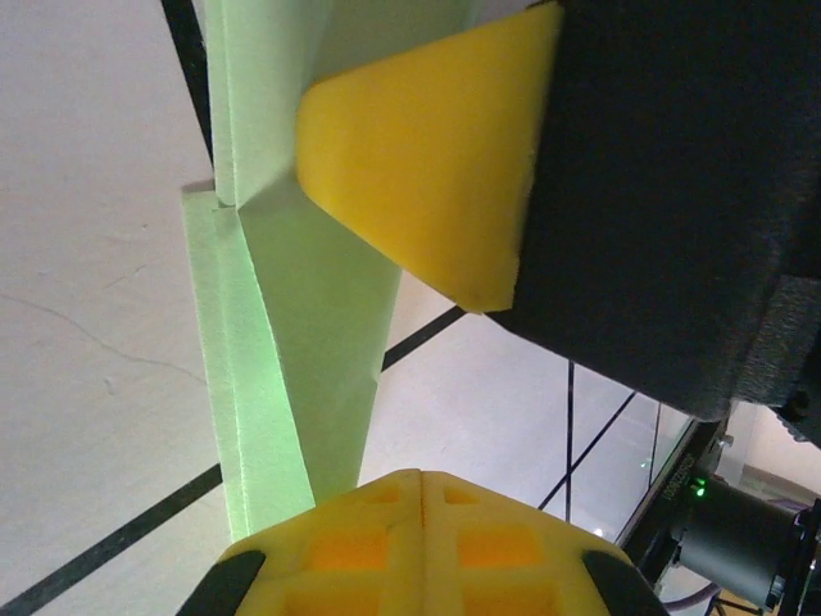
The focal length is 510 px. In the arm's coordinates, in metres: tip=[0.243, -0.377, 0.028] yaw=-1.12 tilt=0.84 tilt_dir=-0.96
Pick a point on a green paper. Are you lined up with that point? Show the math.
Green paper: pixel (302, 334)
Where the gripper would land, going straight down: (362, 463)
Offset right in the picture ≈ -0.011 m
Offset up in the picture ≈ 0.032 m
Picture right, in the arm's axes = (cos(yaw), sin(yaw)) = (cos(-1.12), sin(-1.12)) = (0.436, -0.900)
Picture up, in the arm's axes = (-sin(yaw), cos(yaw)) = (0.900, 0.436)
Move = offset right · picture right + offset up · picture up = -0.011 · (0.436, -0.900) + 0.032 · (0.900, 0.436) = (0.024, 0.024) m
New position = tip + move = (0.243, -0.377) + (0.024, 0.024) = (0.267, -0.353) m
Length of the move = √(0.024² + 0.024²) = 0.034 m
Lined up (within 0.02 m)? 0.034 ≥ 0.02, so no
